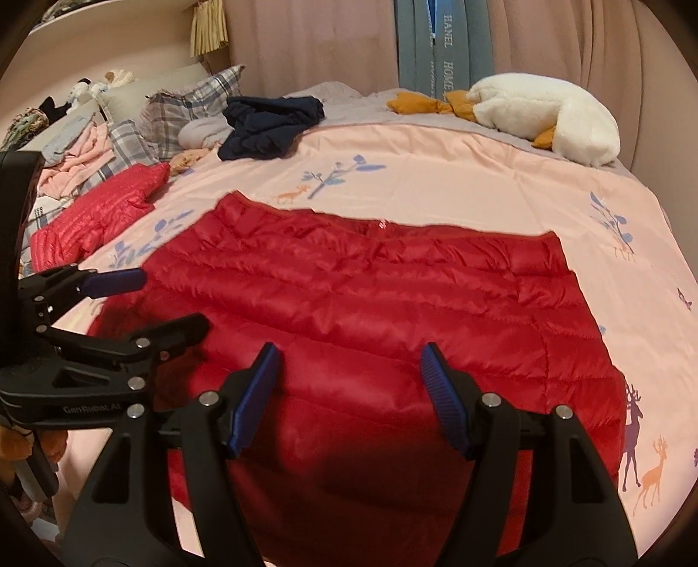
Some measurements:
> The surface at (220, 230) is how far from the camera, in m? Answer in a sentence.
The camera sees the surface at (220, 230) at a depth of 0.262 meters.
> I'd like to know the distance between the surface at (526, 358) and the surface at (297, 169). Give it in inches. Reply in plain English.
Straight-line distance, the surface at (526, 358) to the surface at (297, 169): 22.3 inches.
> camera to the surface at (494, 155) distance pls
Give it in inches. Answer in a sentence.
The surface at (494, 155) is at a depth of 19.2 inches.
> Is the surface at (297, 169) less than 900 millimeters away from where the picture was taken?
Yes
